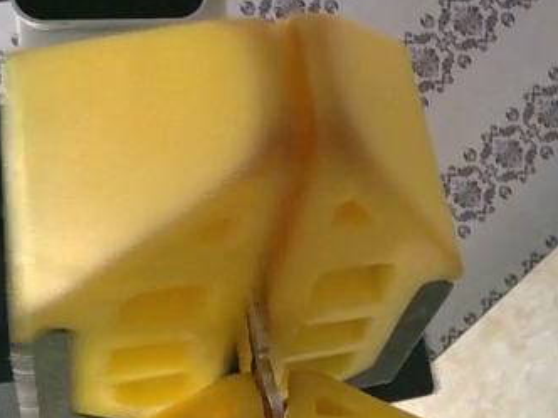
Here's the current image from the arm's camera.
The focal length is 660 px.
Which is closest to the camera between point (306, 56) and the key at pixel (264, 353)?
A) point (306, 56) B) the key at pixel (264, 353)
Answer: A
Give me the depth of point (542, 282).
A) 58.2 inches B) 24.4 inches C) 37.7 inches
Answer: B
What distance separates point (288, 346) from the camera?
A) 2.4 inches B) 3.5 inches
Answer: B
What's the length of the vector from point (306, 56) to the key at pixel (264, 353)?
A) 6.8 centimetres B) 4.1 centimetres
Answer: B
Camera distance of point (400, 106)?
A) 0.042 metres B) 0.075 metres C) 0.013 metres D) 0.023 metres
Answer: B
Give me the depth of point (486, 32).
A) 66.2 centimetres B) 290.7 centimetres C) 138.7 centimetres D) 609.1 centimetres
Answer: A
